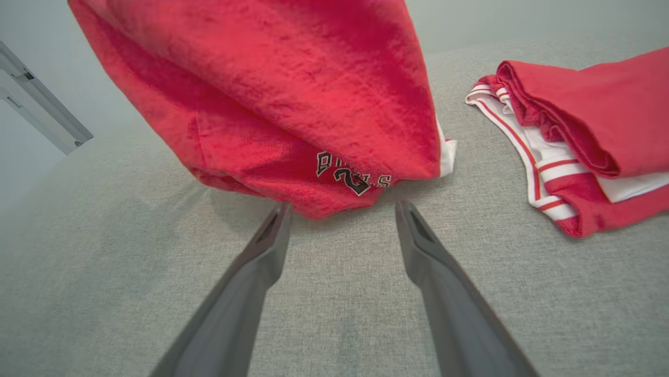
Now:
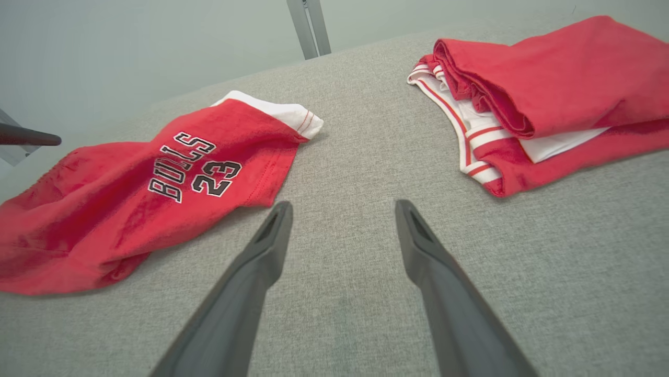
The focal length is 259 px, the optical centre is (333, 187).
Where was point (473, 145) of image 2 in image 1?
[545, 178]
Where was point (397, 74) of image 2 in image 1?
[453, 92]
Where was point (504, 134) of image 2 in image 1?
[579, 168]
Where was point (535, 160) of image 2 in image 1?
[613, 200]
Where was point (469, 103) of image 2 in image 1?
[537, 131]
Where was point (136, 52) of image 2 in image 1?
hidden
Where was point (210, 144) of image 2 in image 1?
hidden
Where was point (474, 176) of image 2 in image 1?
[546, 211]
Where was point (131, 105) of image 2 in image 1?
hidden
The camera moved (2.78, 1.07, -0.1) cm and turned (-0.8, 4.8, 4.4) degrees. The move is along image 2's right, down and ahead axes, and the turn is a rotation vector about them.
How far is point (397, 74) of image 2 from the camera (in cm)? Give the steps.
Match in image 1: (453, 92)
Lens distortion: small
Without the rotation = (453, 92) rotated by (0.8, -4.8, -4.4) degrees = (421, 83)
Disparity in x = 421 − 397 = 24 px
Pixels from centre = 421 − 333 = 88 px
Depth = (focal length × move right − pixels from centre × move ahead) ÷ disparity = (259 × 2.78 − 88 × (-0.1)) ÷ 24 = (720.02 − (-8.8)) ÷ 24 = 728.82 ÷ 24 = 30.4 cm
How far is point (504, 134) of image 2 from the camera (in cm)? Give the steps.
Match in image 1: (579, 168)
Lens distortion: too large to triangulate
Depth ≈ 18.3 cm
